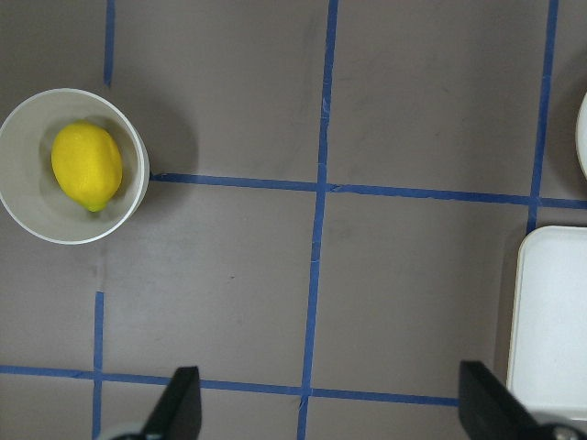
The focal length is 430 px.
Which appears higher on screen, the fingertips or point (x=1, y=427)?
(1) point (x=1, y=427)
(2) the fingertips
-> 2
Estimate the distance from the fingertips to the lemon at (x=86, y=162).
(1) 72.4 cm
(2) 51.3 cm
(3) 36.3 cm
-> 3
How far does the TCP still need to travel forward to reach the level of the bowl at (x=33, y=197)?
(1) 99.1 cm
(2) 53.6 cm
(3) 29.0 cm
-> 3
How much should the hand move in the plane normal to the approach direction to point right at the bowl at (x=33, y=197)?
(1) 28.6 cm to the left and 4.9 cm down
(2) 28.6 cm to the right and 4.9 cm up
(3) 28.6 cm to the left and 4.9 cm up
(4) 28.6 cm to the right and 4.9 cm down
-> 3
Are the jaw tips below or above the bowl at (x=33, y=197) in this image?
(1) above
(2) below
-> 2
